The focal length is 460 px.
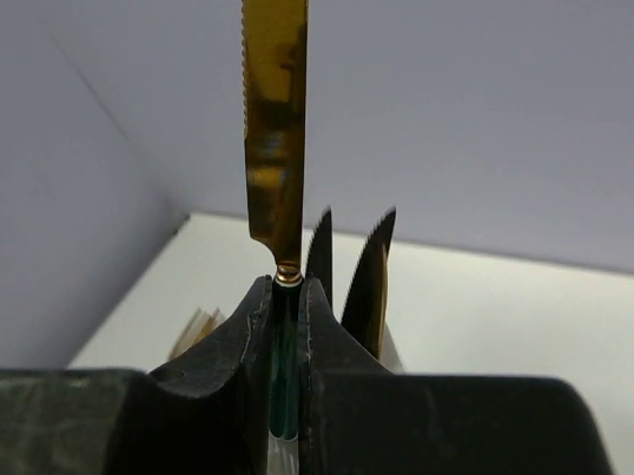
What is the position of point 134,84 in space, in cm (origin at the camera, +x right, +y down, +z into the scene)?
(-19.8, -16.7, 49.4)

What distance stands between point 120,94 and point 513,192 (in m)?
0.429

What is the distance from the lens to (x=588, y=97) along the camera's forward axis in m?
0.288

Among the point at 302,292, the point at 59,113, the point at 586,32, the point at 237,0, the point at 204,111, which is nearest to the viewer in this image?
the point at 302,292

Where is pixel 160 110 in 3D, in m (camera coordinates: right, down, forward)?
(-0.174, -0.142, 0.507)

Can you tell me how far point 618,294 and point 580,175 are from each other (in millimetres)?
106

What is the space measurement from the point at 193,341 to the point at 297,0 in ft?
0.681

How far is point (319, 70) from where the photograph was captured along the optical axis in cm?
36.6

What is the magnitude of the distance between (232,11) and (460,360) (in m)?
0.331

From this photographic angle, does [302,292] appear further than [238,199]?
No

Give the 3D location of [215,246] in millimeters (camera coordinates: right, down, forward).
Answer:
(-127, 12, 571)

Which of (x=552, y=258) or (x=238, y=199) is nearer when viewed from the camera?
(x=552, y=258)

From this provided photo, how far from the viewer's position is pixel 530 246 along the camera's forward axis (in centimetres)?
40.2

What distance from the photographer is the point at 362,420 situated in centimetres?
3.2

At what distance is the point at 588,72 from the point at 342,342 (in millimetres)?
270

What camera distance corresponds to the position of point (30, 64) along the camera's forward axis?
1.599 feet

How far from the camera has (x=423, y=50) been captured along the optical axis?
0.314 metres

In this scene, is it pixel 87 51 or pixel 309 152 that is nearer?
pixel 309 152

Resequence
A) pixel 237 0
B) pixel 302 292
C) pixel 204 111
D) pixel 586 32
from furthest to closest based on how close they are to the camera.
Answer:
pixel 204 111 > pixel 237 0 > pixel 586 32 > pixel 302 292

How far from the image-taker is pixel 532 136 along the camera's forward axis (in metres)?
0.325

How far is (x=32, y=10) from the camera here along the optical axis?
0.480m

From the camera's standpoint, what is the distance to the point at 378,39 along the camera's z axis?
0.324m

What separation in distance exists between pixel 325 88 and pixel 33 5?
1.130ft
